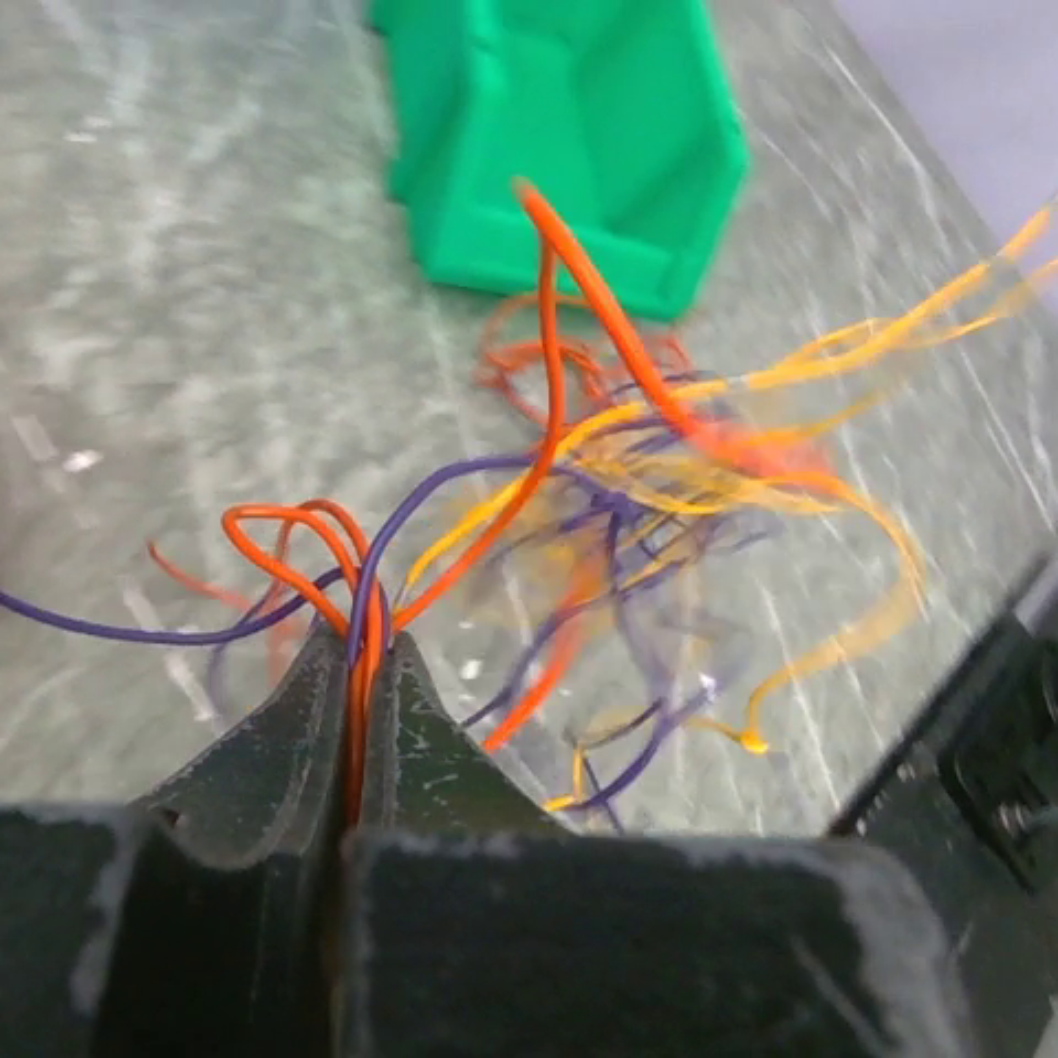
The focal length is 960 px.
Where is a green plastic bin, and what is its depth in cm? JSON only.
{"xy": [567, 93], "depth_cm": 45.3}
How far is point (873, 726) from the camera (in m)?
0.403
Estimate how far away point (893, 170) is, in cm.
57.7
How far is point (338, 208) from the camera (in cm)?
36.8
